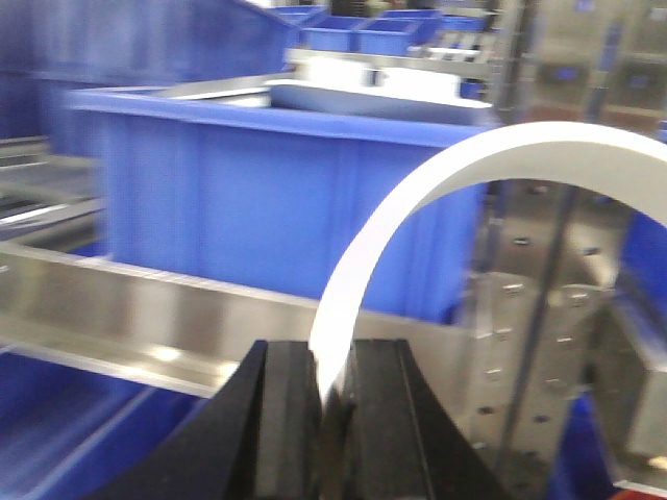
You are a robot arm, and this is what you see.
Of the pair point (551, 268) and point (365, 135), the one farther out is point (551, 268).
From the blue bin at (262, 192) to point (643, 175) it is thirty-one centimetres.
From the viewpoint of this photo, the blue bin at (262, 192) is forty-two centimetres away.
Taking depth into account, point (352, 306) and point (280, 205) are thirty-one centimetres apart.
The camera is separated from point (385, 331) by forty-one centimetres.
